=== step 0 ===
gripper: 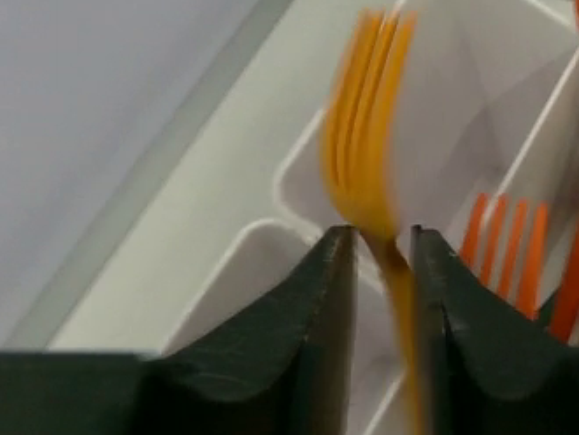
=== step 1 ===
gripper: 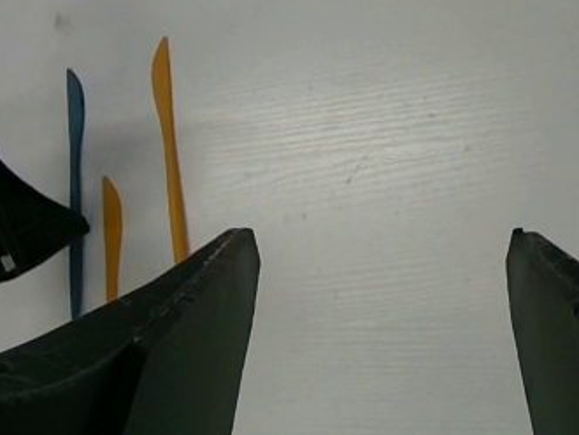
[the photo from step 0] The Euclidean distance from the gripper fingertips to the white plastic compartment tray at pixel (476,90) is 125 mm.
